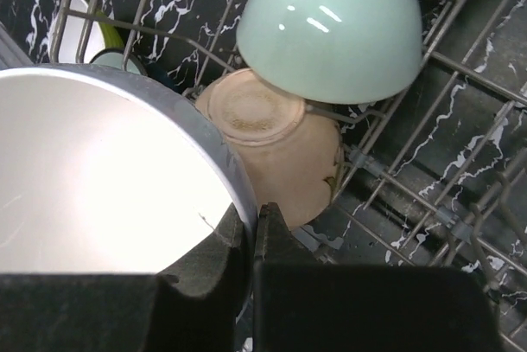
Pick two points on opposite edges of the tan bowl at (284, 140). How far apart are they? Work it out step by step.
Actual span ≈ 10.2 cm
Opposite edges: (238, 70), (326, 207)
Span in pixels = sqrt((326 - 238)^2 + (207 - 70)^2) = 163 px
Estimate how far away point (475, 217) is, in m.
0.270
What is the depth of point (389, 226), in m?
0.319
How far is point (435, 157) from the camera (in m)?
0.293
